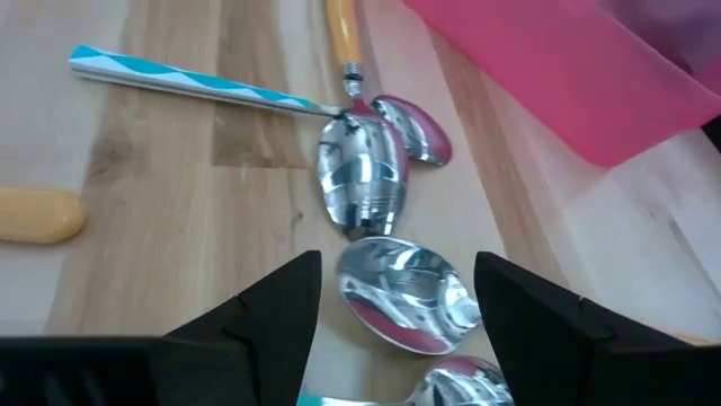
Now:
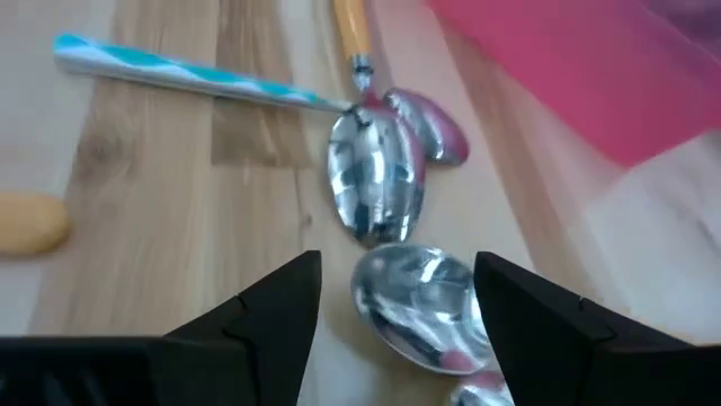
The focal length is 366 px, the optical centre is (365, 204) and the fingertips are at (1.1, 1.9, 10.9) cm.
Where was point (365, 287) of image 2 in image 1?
[347, 274]
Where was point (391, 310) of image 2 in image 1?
[369, 295]
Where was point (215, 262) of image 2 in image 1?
[215, 252]
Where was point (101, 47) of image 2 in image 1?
[113, 57]
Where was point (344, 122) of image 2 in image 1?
[334, 125]
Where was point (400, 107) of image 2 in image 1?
[388, 112]
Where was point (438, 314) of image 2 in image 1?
[410, 298]
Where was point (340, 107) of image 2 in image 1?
[331, 112]
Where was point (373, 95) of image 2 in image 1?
[362, 100]
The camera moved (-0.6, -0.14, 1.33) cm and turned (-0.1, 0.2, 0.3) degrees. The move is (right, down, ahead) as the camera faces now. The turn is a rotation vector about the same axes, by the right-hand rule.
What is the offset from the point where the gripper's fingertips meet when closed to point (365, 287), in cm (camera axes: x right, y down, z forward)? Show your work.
Same point in image 1: (347, 274)
Lens distortion: small
With the camera's turn undone = (347, 274) rotated by (0.1, -0.2, -0.3) degrees = (346, 273)
Parallax in x = 346 - 365 = -19 px
Pixels from centre = 346 - 365 = -19 px
Depth = (focal length * move right - pixels from centre * move ahead) / parallax = (366 * (-0.6) - (-19) * 1.33) / (-19) = (-219.6 - (-25.27)) / (-19) = -194.33 / (-19) = 10.2 cm
Right of the camera = (x - centre x) * depth / focal length = (365 - 365) * 10.2 / 366 = 0.0 cm
Down from the camera = (y - centre y) * depth / focal length = (287 - 204) * 10.2 / 366 = 2.3 cm
From the fingertips = (right, down, depth) - fingertips = (0.0, 2.3, 10.2) - (1.1, 1.9, 10.9) = (-1.1, 0.4, -0.7) cm
If I closed now, would that point be between the fingertips? yes
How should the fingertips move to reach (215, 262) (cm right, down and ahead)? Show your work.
Same point in image 1: (215, 252)
Lens distortion: small
With the camera's turn undone = (215, 252) rotated by (0.1, -0.2, -0.3) degrees = (214, 252)
Parallax in y = 252 - 262 = -10 px
Pixels from centre = 252 - 204 = 48 px
Depth = (focal length * move down - pixels from centre * move ahead) / parallax = (366 * (-0.14) - 48 * 1.33) / (-10) = (-51.24 - 63.84) / (-10) = -115.08 / (-10) = 11.5 cm
Right of the camera = (x - centre x) * depth / focal length = (215 - 365) * 11.5 / 366 = -4.7 cm
Down from the camera = (y - centre y) * depth / focal length = (262 - 204) * 11.5 / 366 = 1.8 cm
From the fingertips = (right, down, depth) - fingertips = (-4.7, 1.8, 11.5) - (1.1, 1.9, 10.9) = (-5.8, -0.1, 0.6) cm
If I closed now, would that point be between the fingertips? no
